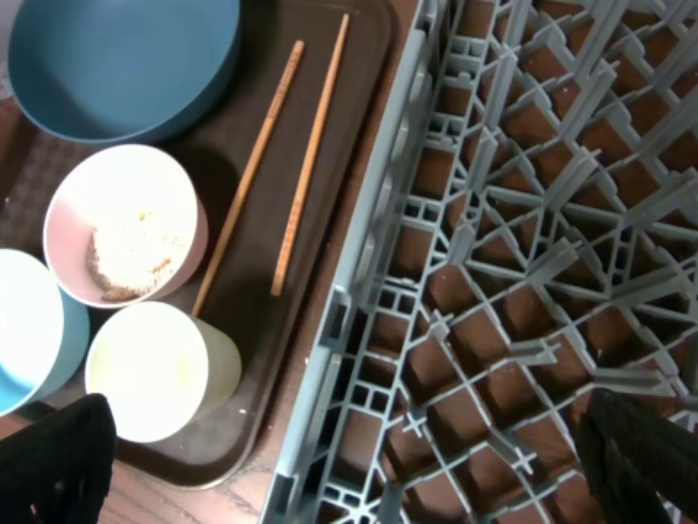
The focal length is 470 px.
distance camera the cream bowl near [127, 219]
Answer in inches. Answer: 14 inches
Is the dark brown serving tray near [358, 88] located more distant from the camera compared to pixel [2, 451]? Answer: Yes
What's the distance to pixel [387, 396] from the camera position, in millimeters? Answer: 318 millimeters
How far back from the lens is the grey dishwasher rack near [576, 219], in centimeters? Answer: 33 centimeters
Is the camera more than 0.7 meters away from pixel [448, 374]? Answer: No
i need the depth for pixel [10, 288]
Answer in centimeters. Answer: 36 centimeters
